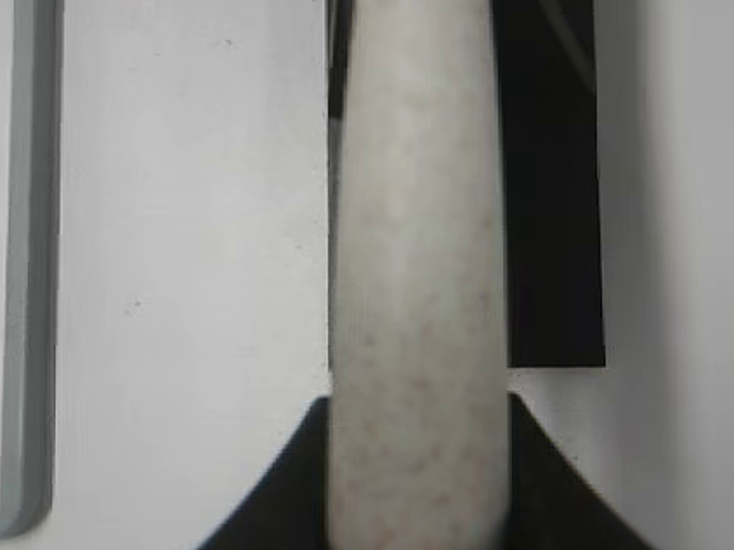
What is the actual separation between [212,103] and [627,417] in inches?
5.91

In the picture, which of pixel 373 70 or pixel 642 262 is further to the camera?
pixel 642 262

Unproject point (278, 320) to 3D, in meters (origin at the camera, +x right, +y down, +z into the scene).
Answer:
(-0.025, 0.013, 0.248)

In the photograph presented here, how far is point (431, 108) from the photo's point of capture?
8.9 cm

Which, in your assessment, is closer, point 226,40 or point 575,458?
point 575,458

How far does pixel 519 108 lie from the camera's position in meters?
0.23

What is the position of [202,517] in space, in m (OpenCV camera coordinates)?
(-0.047, 0.069, 0.246)

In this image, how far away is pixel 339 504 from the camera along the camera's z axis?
89 millimetres

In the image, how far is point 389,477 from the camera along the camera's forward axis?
8.5 centimetres

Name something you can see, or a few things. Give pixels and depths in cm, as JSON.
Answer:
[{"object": "black stand", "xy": [547, 127], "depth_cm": 23.5}, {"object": "knife", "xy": [413, 247], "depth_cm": 8.6}]

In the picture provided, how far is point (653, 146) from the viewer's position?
0.769 ft

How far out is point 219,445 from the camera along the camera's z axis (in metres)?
0.25

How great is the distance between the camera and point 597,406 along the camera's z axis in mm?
231

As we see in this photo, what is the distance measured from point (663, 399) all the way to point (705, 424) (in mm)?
13

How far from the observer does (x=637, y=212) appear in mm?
234

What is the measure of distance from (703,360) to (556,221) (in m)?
0.06

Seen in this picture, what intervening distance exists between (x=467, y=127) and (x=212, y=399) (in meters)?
0.18

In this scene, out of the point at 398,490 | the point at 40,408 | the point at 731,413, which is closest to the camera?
the point at 398,490
